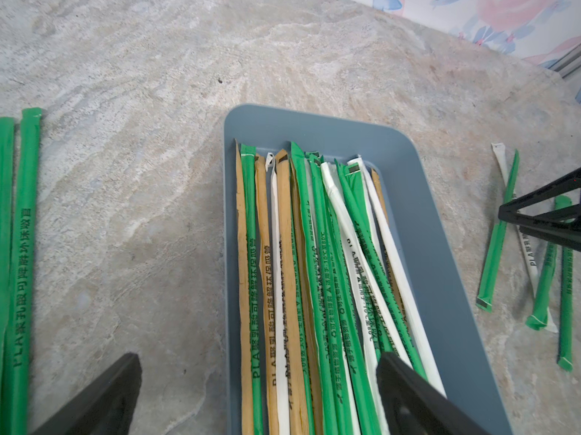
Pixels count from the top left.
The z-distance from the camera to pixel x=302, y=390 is 16.4 centimeters.
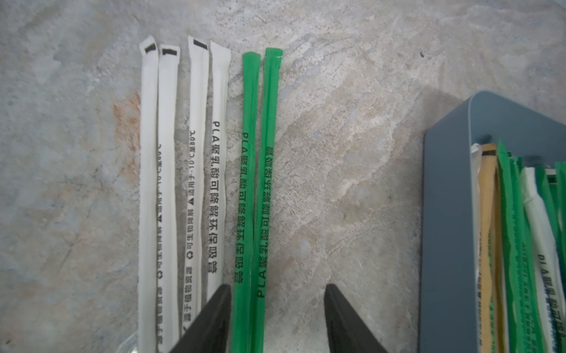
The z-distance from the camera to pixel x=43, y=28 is 13.0 centimeters.
